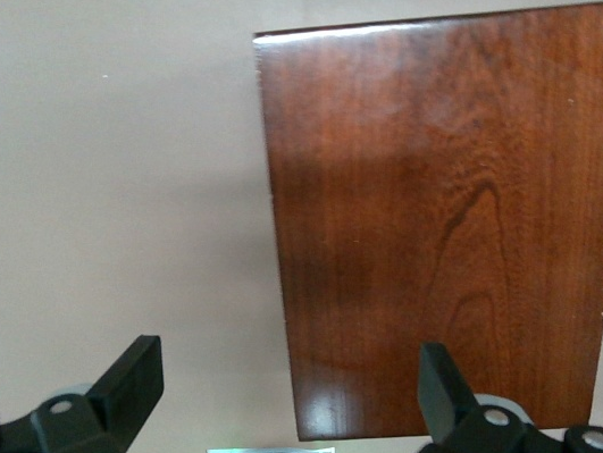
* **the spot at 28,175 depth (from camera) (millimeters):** 534
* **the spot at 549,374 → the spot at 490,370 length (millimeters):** 50
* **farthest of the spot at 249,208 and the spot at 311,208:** spot at 249,208
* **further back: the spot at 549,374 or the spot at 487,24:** spot at 549,374
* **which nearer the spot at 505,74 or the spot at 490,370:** spot at 505,74
